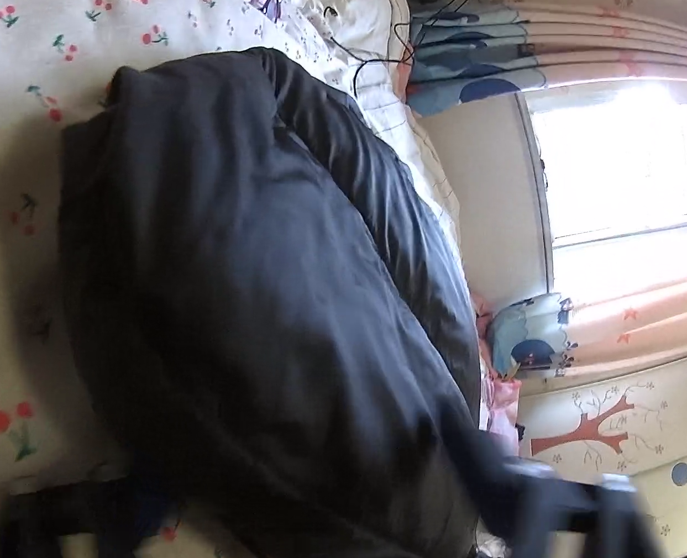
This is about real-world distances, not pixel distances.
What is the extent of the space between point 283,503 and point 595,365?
1916mm

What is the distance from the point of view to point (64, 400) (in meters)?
0.072

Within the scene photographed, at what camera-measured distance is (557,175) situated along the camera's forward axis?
1.183m

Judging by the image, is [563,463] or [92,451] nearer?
[92,451]

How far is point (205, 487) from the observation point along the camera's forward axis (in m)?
0.085

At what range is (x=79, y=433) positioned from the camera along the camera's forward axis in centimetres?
7.3

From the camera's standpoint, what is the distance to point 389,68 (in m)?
0.754

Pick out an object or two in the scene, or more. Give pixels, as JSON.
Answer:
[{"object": "dark padded jacket", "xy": [263, 303]}]

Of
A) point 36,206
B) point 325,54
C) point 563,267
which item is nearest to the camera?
point 36,206

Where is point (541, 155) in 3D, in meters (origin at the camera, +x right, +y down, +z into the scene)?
(0.791, -0.508, 1.131)

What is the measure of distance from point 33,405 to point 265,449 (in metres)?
0.071

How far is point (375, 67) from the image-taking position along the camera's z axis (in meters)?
0.670

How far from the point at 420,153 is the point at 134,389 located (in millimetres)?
1003

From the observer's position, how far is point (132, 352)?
3.10 inches

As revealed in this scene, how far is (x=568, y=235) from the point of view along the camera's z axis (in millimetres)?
1304

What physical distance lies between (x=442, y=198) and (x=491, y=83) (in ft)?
1.359

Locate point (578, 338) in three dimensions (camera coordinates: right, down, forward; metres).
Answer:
(1.099, 0.241, 1.291)

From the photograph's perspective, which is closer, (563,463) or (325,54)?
(325,54)
